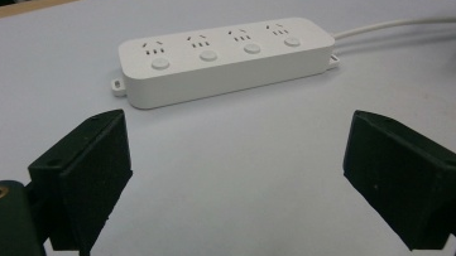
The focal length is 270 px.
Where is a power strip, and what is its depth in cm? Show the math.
Position in the image: (193, 64)
Edges: (124, 76), (333, 46)
Apparent size = sqrt((333 - 124)^2 + (76 - 46)^2) = 211 px
Actual size: about 19.3 cm
Distance = focal length * actual size / apparent size = 270 * 19.3 / 211 = 24.7 cm
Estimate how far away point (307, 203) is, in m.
0.17
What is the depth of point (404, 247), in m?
0.15
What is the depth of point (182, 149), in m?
0.20
